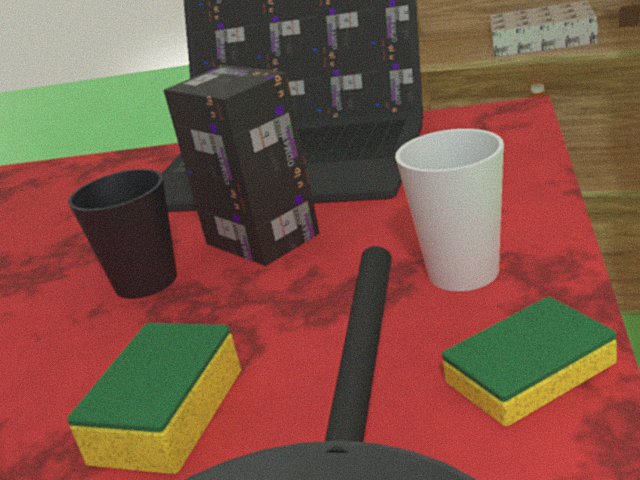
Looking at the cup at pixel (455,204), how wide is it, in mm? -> 67
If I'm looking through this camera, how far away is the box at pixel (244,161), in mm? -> 688
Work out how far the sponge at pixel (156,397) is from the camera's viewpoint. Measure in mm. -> 516
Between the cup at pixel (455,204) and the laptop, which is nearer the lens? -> cup
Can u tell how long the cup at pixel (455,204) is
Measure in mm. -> 126
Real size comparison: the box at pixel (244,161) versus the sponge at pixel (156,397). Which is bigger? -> box
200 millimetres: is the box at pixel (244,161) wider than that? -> no
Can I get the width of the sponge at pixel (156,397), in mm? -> 79
